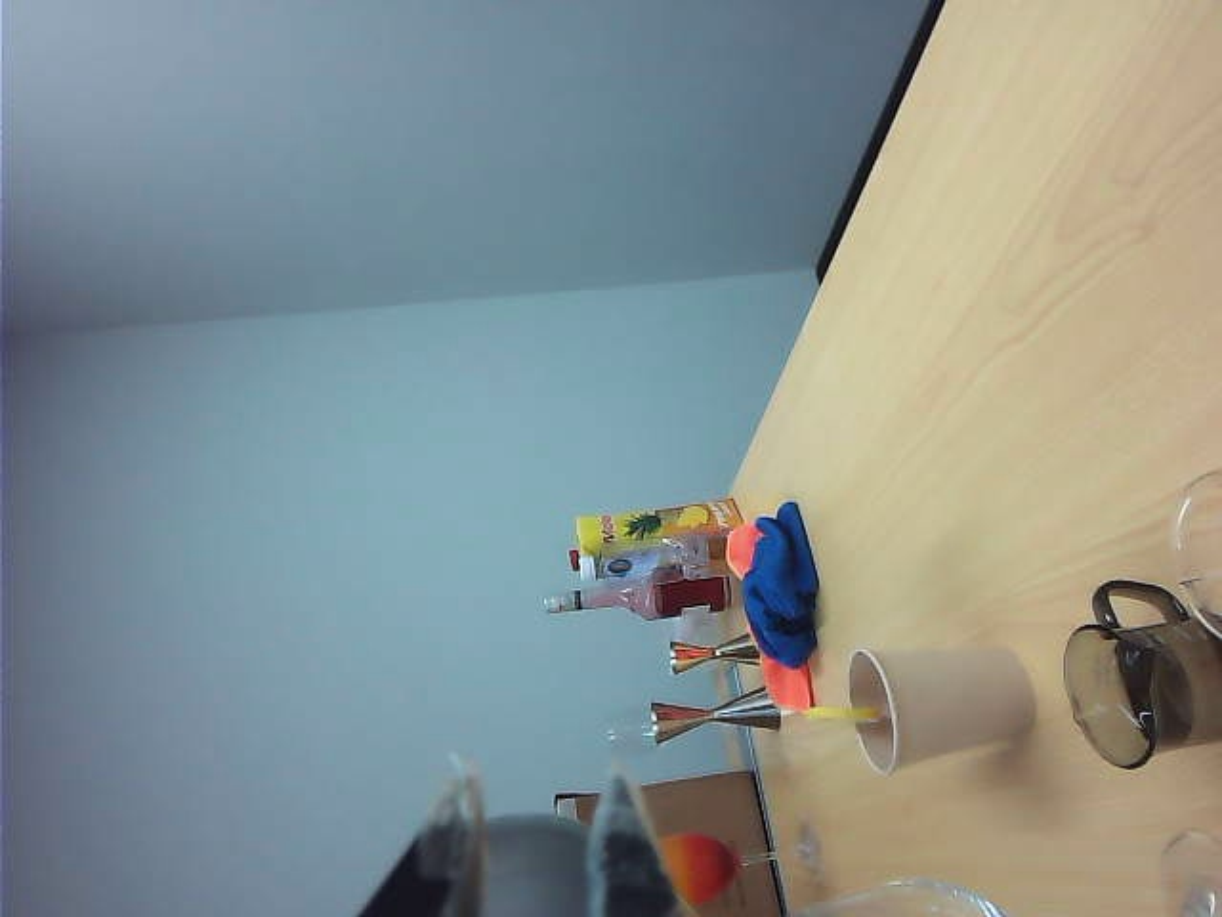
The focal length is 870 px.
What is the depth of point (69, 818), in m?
1.903
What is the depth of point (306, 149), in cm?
203.4
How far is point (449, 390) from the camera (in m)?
2.533
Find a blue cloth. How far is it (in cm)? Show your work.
Position in the image: (783, 581)
Edge pixels: (780, 509), (780, 661)
Apparent size = 661 − 509 = 152 px
True size ≈ 16.7 cm
Depth = focal length × true size ÷ apparent size = 870 × 16.7 ÷ 152 = 95.6 cm
